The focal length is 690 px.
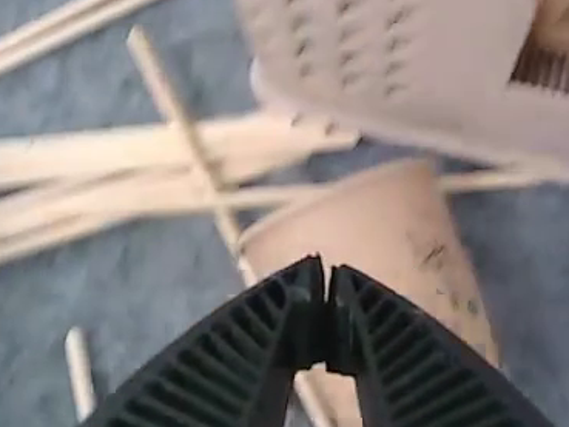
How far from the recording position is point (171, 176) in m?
0.289

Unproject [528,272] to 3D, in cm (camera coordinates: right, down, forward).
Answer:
(9.2, 2.3, 25.6)

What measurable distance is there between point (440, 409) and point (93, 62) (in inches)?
10.19

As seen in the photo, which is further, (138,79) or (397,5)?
(138,79)

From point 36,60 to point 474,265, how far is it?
0.678 feet

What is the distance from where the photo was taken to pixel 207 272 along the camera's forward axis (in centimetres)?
27.5

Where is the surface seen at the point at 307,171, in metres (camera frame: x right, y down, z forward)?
(0.009, -0.017, 0.282)

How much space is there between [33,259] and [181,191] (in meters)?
0.061

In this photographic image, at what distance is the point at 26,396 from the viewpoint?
0.271 metres

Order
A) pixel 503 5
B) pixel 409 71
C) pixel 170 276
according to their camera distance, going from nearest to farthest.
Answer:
1. pixel 503 5
2. pixel 409 71
3. pixel 170 276

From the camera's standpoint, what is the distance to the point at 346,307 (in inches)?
4.80

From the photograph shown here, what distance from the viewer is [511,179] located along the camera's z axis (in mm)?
266

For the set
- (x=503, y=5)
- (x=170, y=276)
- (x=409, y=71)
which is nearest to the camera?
(x=503, y=5)

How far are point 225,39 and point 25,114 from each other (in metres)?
0.089

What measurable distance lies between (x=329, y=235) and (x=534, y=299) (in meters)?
0.097

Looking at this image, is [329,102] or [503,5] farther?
[329,102]

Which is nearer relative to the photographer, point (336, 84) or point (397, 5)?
point (397, 5)

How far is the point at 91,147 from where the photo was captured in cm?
29.8

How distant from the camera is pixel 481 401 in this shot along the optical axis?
9.4 cm

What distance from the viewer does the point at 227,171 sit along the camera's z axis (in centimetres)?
28.6

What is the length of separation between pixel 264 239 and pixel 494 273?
97 millimetres

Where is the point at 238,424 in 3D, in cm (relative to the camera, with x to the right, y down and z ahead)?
(-0.6, 2.8, 9.5)

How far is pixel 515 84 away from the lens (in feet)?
0.700
